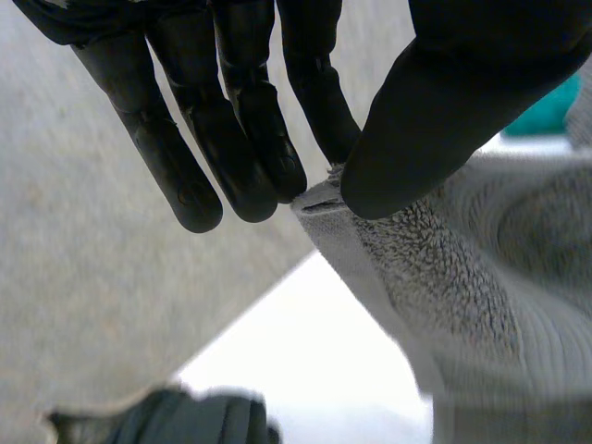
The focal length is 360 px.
**Estimate how far from the lens the surface at (x=127, y=268) is. I need it in cm.**
The depth is 66.0 cm.

**I'm checking: the surface at (x=405, y=30) further than 40 cm from the camera?**
Yep.

**Which is further off, the surface at (x=235, y=339) or the surface at (x=362, y=36)?**
The surface at (x=362, y=36) is more distant.

**Tell me the distance from the viewpoint to the surface at (x=168, y=332). I need it in cm.**
69.8 cm.

**The surface at (x=3, y=321) — depth, in cm?**
Depth: 59.3 cm.

**what depth is the surface at (x=175, y=246) at
I need it in cm.**
It's 69.1 cm away.

**How long would a straight line from the surface at (x=235, y=339) to the surface at (x=362, y=36) be, in cm?**
Roughly 70.4 cm.

**Between the surface at (x=175, y=246) and the surface at (x=168, y=332), what's the distance, in cm?**
Just about 16.7 cm.

